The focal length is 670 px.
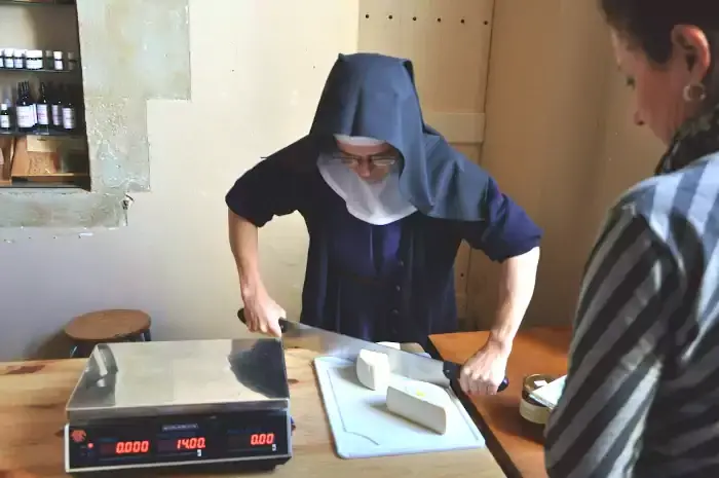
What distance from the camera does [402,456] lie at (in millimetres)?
875

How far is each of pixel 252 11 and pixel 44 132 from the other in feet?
2.63

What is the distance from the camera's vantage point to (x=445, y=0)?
7.93 feet

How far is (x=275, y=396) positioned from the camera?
2.75ft

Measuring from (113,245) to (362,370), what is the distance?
1.47 m

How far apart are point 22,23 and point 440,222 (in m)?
1.70

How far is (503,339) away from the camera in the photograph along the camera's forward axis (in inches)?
44.2

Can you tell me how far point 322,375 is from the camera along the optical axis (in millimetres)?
1081

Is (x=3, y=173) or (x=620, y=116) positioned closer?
(x=620, y=116)

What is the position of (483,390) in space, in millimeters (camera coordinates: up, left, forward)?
(-240, -197, 1060)

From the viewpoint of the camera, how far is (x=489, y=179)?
1220mm

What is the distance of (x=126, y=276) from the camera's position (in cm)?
228

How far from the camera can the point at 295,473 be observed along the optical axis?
2.75ft

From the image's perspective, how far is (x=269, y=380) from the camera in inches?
34.9

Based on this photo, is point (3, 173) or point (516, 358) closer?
point (516, 358)

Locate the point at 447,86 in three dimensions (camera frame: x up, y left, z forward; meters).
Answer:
(0.57, -0.33, 2.52)

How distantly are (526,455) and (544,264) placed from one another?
1.20 metres

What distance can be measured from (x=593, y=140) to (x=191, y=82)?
1251 millimetres

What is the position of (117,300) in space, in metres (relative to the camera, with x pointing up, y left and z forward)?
(-0.21, 0.83, 2.29)

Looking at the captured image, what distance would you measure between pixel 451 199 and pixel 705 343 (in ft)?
2.51

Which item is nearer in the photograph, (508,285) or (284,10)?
(508,285)

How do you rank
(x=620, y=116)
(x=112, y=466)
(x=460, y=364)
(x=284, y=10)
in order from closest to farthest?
(x=112, y=466) < (x=460, y=364) < (x=620, y=116) < (x=284, y=10)

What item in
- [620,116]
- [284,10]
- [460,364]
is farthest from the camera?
[284,10]
